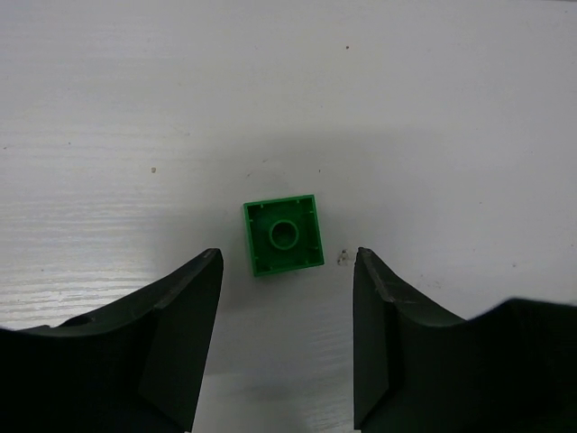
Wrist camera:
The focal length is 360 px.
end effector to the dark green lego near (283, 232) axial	0.7 in
